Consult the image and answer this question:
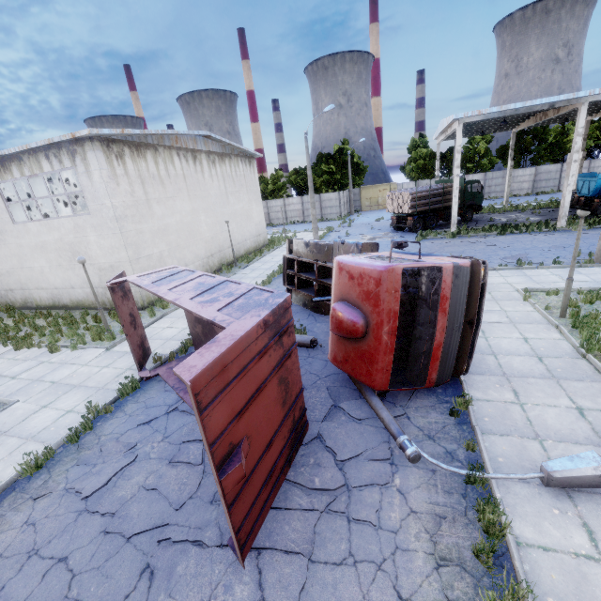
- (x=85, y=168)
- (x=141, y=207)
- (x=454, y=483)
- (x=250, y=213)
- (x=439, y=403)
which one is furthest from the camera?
(x=250, y=213)

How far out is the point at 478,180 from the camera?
88.9 ft

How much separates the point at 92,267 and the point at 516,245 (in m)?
24.2

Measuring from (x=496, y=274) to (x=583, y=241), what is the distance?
831cm

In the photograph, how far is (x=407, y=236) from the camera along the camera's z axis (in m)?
25.5

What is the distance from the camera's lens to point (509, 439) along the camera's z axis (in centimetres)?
567

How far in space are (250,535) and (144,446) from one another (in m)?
3.54

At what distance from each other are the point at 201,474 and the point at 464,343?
252 inches

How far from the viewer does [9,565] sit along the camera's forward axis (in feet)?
15.3

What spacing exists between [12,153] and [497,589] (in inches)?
844

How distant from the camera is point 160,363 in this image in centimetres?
984

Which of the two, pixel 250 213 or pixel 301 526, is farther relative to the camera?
pixel 250 213

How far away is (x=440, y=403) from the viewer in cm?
677

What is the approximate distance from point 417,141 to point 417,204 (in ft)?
132

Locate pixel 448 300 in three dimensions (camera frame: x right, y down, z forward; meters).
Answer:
(3.14, 0.01, 6.38)

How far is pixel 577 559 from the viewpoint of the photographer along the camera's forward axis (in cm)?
389

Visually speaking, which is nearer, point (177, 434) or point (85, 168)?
point (177, 434)

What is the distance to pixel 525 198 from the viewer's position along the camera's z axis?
131 feet

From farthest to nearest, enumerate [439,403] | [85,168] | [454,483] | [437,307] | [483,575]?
1. [85,168]
2. [439,403]
3. [437,307]
4. [454,483]
5. [483,575]

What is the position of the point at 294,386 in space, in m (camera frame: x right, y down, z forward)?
(-0.12, 1.64, 5.73)

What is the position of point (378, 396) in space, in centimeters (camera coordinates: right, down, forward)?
(188, 230, 719)

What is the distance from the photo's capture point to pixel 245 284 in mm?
6312

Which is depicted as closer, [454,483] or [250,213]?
[454,483]
